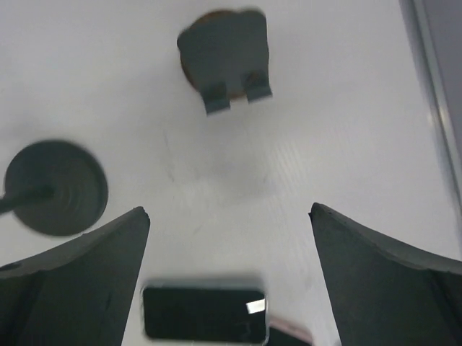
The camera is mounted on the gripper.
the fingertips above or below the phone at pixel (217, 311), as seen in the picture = Above.
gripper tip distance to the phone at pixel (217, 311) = 23 centimetres.
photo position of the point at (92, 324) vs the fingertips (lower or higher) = Lower.
